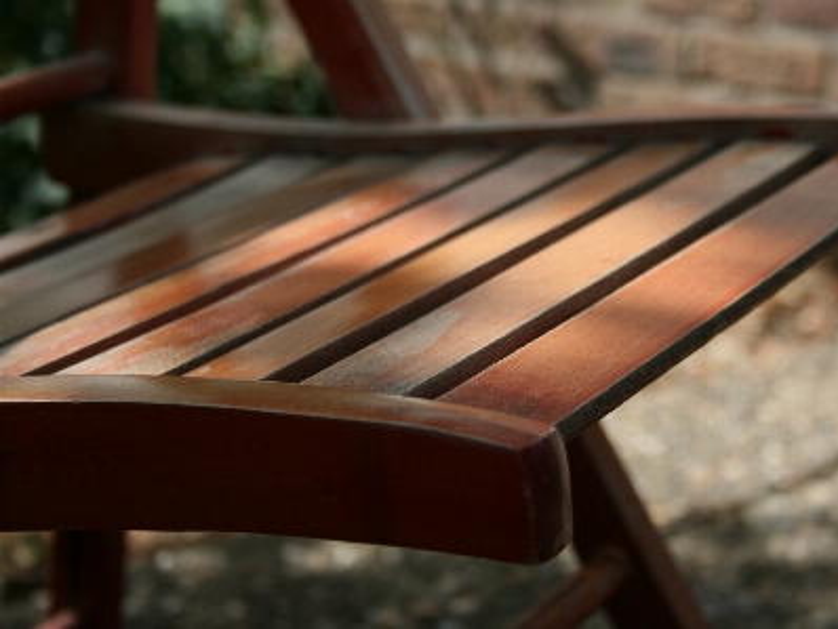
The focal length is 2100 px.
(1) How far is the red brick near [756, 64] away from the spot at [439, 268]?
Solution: roughly 1.48 meters
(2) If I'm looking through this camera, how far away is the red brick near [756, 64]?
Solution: roughly 3.04 meters
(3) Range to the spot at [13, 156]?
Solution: roughly 2.95 meters
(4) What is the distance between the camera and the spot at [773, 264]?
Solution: roughly 1.61 meters
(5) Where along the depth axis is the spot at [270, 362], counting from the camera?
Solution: roughly 1.52 meters
